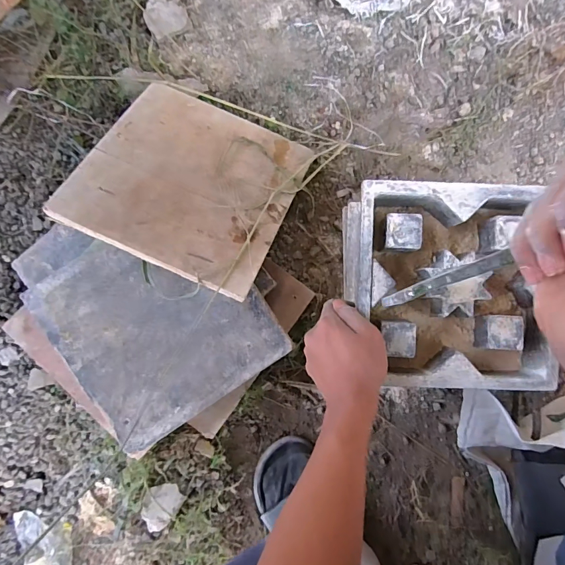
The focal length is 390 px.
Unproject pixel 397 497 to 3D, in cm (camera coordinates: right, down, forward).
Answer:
(16.8, 31.2, 55.0)

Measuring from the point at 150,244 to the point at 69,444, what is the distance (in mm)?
328

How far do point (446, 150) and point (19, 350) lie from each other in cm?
66.1

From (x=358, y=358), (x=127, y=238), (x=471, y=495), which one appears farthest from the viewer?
(x=471, y=495)

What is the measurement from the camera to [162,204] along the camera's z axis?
0.478 m

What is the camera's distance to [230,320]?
49.8cm

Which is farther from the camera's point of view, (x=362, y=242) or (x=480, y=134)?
(x=480, y=134)

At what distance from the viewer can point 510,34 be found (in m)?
0.552

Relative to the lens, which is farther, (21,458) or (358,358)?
(21,458)

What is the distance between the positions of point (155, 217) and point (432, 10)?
0.490 m

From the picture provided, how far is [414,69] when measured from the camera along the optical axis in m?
0.575

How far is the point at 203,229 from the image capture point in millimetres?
474

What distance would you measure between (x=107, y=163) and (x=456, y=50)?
50.4cm

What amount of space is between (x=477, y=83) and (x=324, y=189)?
266 millimetres

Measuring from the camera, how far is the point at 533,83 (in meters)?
0.557

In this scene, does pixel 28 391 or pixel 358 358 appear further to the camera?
pixel 28 391

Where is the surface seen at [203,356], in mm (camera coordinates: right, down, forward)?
(-98, 94, 496)

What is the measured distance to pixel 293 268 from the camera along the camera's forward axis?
57.1cm

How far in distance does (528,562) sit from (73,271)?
2.403 ft

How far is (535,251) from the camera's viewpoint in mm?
186

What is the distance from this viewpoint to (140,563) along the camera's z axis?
53.8 cm

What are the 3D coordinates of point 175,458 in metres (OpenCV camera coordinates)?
(-0.146, 0.243, 0.540)

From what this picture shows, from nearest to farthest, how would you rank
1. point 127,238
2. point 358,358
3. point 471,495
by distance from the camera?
point 358,358, point 127,238, point 471,495
